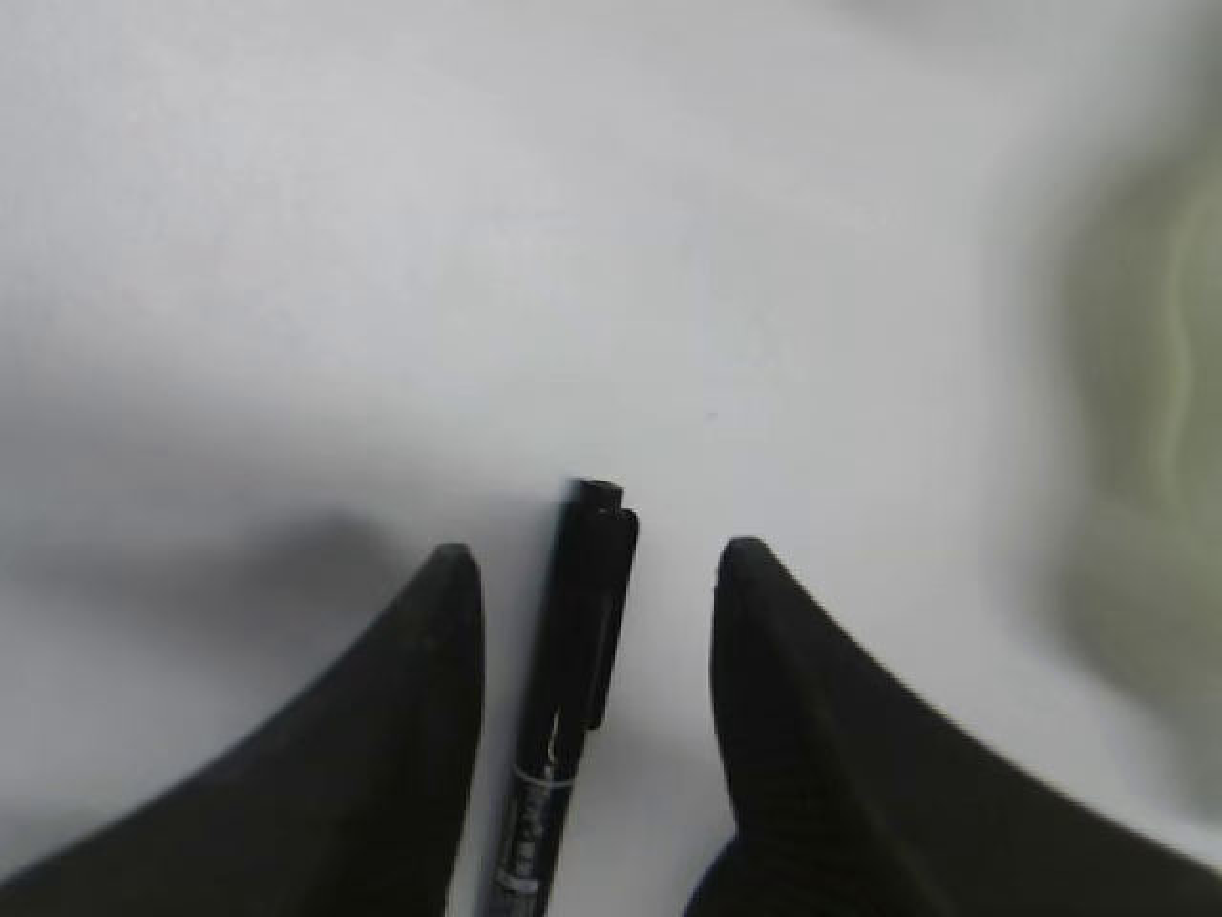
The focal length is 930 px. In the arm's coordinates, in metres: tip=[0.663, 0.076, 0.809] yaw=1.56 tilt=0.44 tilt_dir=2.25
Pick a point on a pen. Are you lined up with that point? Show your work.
Pen: at (569, 690)
Going straight down, the gripper lands at: (521, 542)
Error right in the image ≈ 0.005 m
Error up in the image ≈ -0.023 m
Image right, in the arm's axes = (cos(yaw), sin(yaw)) = (cos(1.56), sin(1.56)) = (0.011, 1.000)
Image up, in the arm's axes = (-sin(yaw), cos(yaw)) = (-1.000, 0.011)
Move = error right × image right + error up × image up = 0.005 × (0.011, 1.000) + (-0.023) × (-1.000, 0.011) = (0.023, 0.005) m
New position = tip + move = (0.663, 0.076) + (0.023, 0.005) = (0.686, 0.081) m
Length of the move = √(0.023² + 0.005²) = 0.024 m
Lined up (within 0.02 m)? 0.024 ≥ 0.02, so no
